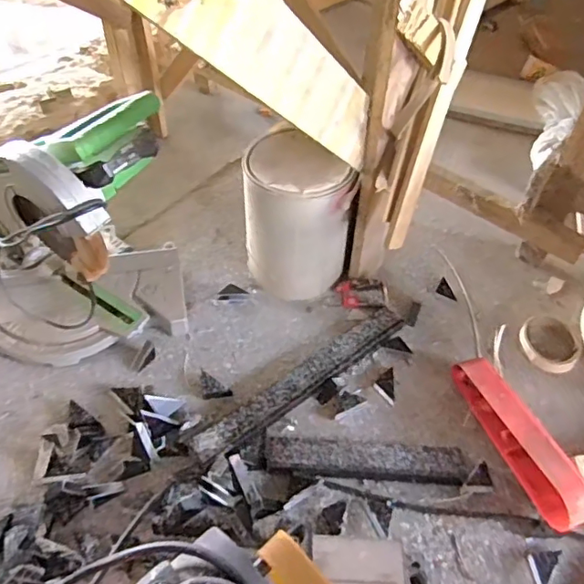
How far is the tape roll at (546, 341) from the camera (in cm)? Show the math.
Edge pixels: (519, 345), (582, 345)
Physical span ≈ 9.9 cm
Apparent span = 582 - 519 = 63 px
Focal length ≈ 560 px
Depth = focal length × physical span / apparent span = 560 × 9.9 / 63 = 88.0 cm
